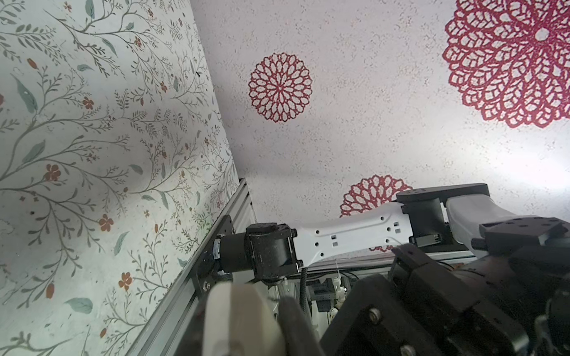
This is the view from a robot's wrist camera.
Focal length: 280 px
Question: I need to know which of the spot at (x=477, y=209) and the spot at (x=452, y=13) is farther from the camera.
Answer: spot at (x=452, y=13)

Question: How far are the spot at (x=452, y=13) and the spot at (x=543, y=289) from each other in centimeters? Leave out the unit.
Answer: 65.0

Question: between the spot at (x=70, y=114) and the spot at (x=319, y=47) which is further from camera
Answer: spot at (x=319, y=47)

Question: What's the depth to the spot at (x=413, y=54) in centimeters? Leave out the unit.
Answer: 69.3

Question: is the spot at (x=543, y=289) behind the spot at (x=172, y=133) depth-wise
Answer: Nope

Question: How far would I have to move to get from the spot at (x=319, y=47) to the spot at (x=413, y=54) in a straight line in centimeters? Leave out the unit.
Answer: 22.1

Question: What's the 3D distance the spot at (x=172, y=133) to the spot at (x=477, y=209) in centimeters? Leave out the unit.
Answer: 44.2

